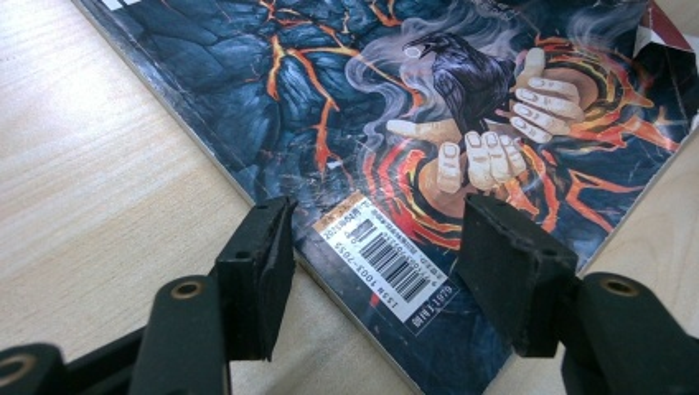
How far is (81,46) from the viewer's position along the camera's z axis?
0.535 feet

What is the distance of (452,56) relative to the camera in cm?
15.4

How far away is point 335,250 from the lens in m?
0.097

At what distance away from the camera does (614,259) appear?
116mm

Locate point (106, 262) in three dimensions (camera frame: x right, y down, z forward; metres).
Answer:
(-0.077, 0.020, 0.113)

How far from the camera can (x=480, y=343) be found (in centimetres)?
8.8

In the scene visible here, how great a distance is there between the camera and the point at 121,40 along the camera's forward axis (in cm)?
15.1

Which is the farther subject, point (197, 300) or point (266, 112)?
point (266, 112)

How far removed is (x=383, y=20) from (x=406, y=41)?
1.7 cm

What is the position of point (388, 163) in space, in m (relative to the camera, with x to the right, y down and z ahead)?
(0.012, -0.011, 0.113)

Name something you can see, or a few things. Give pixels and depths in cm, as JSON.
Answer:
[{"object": "magazine", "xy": [412, 99], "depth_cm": 13.5}, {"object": "barcode label", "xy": [388, 267], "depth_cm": 9.5}, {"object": "tabletop", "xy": [91, 190], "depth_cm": 12.5}]

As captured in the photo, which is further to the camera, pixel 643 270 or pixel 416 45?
pixel 416 45

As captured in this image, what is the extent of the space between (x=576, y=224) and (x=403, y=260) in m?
0.055

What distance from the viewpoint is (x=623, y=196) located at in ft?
0.383

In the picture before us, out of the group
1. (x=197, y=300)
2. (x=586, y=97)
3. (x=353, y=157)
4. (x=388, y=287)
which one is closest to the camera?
(x=197, y=300)

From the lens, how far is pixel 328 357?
102 millimetres

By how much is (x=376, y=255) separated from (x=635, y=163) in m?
0.101

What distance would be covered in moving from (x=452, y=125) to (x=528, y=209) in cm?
3.9
